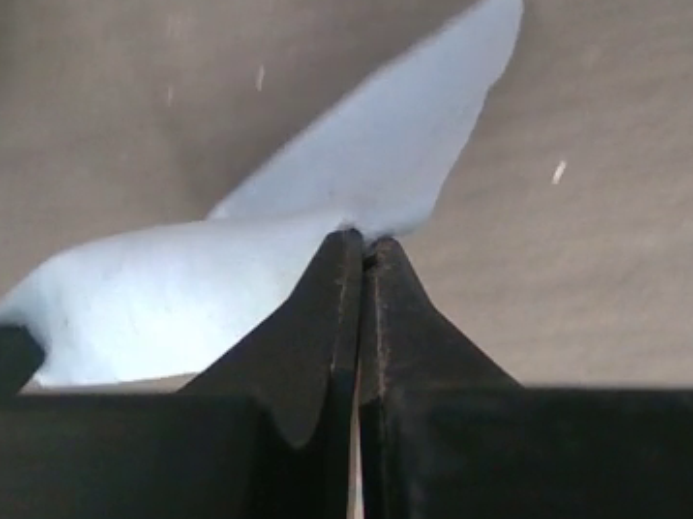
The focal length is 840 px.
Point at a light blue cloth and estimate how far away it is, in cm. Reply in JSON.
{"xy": [148, 299], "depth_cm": 19.0}
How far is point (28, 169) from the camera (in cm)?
30.4
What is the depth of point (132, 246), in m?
0.20
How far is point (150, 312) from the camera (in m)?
0.19
